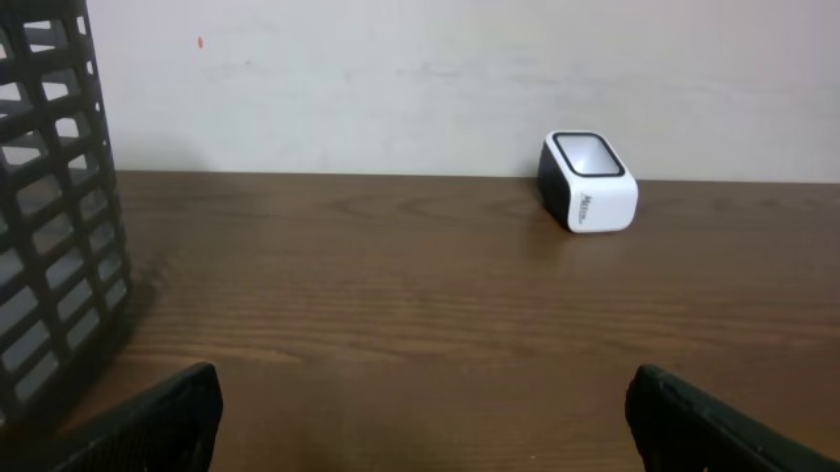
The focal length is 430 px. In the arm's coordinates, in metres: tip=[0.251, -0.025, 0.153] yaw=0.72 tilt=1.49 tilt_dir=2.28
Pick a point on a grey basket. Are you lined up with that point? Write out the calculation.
Grey basket: pixel (66, 286)
Going straight down, the gripper lands: below the picture
Gap right in the picture ≈ -0.197 m
Gap up in the picture ≈ 0.127 m
Picture right, in the arm's axes = (cos(yaw), sin(yaw)) = (cos(0.72), sin(0.72)) = (0.752, 0.659)
Picture up, in the arm's axes = (-sin(yaw), cos(yaw)) = (-0.659, 0.752)
Move = gap right * picture right + gap up * picture up = -0.197 * (0.752, 0.659) + 0.127 * (-0.659, 0.752) = (-0.232, -0.034) m
New position = tip + move = (0.251, -0.025) + (-0.232, -0.034) = (0.019, -0.059) m
Length of the move = sqrt((-0.232)^2 + (-0.034)^2) = 0.234 m
Lined up (within 0.02 m)? 0.234 >= 0.02, so no
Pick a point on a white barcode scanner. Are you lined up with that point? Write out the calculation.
White barcode scanner: pixel (584, 178)
Going straight down, the gripper lands: below the picture
Gap right in the picture ≈ 0.191 m
Gap up in the picture ≈ 0.386 m
Picture right, in the arm's axes = (cos(yaw), sin(yaw)) = (cos(0.72), sin(0.72)) = (0.752, 0.659)
Picture up, in the arm's axes = (-sin(yaw), cos(yaw)) = (-0.659, 0.752)
Move = gap right * picture right + gap up * picture up = 0.191 * (0.752, 0.659) + 0.386 * (-0.659, 0.752) = (-0.111, 0.416) m
New position = tip + move = (0.251, -0.025) + (-0.111, 0.416) = (0.140, 0.391) m
Length of the move = sqrt((-0.111)^2 + 0.416^2) = 0.431 m
Lined up (within 0.02 m)? 0.431 >= 0.02, so no
